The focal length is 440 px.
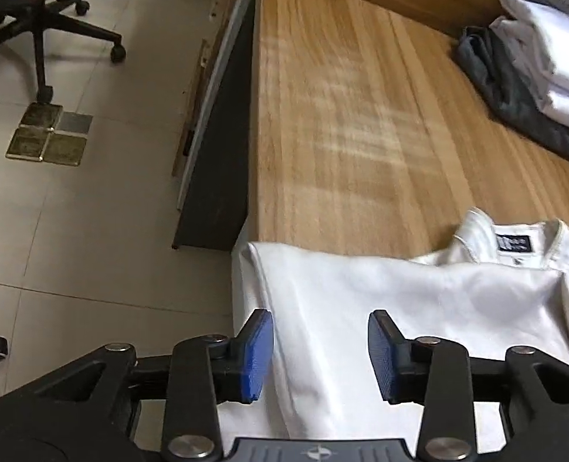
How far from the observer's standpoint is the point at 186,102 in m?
1.412

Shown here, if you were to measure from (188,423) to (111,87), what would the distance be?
58.88 inches

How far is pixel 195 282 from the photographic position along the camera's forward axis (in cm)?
108.9

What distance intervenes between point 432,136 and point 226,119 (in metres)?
0.460

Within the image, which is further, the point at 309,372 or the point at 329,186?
the point at 329,186

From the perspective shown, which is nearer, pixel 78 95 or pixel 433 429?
pixel 433 429

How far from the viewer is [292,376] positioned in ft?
0.722

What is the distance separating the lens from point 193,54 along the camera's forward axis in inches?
61.26

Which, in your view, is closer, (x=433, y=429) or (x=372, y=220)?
(x=433, y=429)

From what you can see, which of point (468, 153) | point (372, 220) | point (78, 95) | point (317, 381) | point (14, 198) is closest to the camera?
point (317, 381)

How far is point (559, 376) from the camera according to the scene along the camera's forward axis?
0.245 feet

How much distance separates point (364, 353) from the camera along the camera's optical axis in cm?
25.1

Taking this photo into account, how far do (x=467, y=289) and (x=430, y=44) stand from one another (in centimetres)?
41.8

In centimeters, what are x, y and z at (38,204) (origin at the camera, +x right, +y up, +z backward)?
(-66.3, 6.4, -104.0)

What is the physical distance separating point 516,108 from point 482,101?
0.161 ft

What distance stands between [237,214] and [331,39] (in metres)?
0.616

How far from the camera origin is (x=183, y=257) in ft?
3.656

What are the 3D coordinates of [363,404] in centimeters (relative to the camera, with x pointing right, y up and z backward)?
(4.3, -9.8, -22.8)

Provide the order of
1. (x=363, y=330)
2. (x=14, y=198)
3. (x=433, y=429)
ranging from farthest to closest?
(x=14, y=198) → (x=363, y=330) → (x=433, y=429)

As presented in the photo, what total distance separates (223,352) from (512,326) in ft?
0.925

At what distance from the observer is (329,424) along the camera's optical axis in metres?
0.209

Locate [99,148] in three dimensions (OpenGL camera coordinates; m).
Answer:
(-0.555, 0.240, -1.205)

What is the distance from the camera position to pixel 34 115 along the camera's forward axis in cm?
117.8
